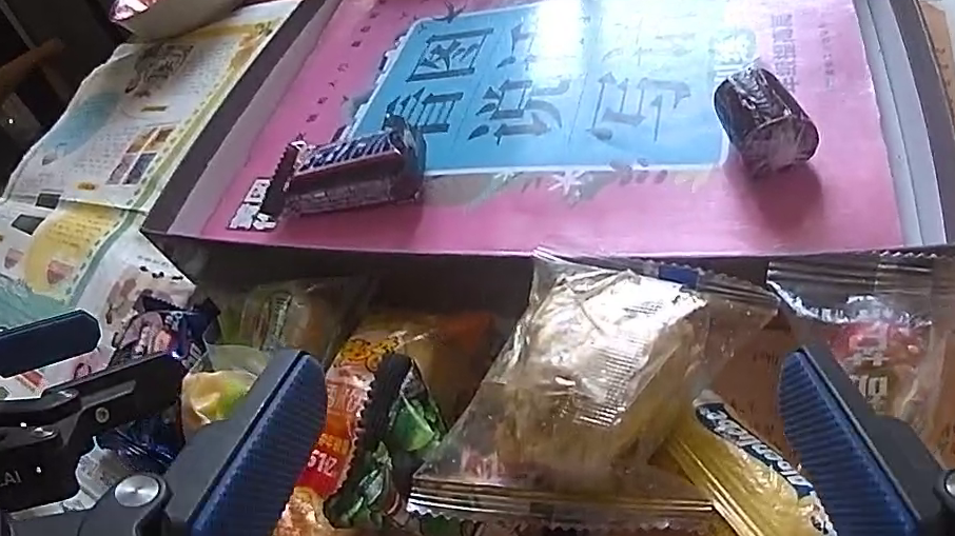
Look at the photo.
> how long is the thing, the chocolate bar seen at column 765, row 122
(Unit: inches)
1.4
